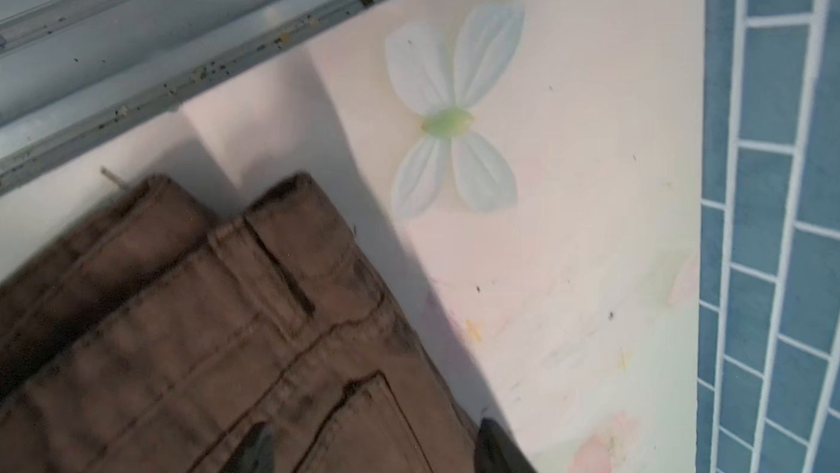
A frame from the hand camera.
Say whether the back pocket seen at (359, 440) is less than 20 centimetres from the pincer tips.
Yep.

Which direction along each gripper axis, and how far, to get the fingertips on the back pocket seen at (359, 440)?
Left by 0.5 centimetres, down by 9.5 centimetres and forward by 6.4 centimetres.

